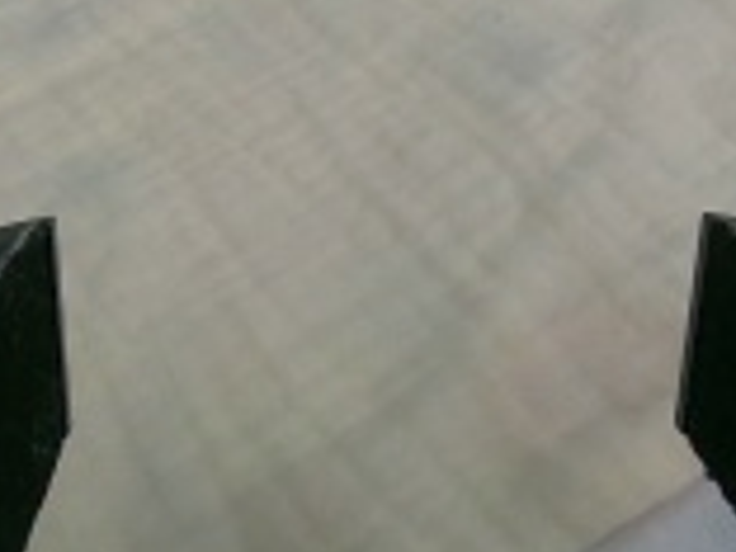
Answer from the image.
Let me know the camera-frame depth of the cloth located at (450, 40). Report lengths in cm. 19.7 cm or so.
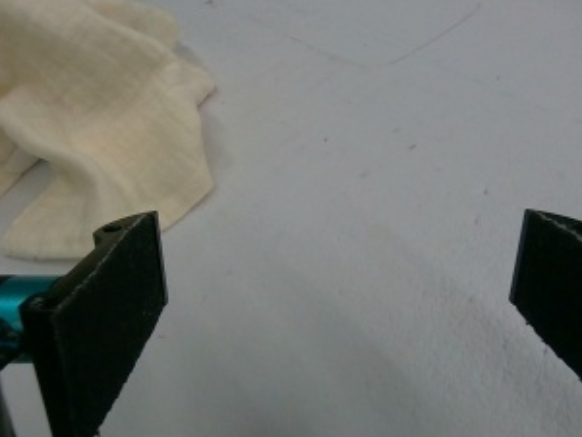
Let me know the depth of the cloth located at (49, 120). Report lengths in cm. 18.8 cm or so.
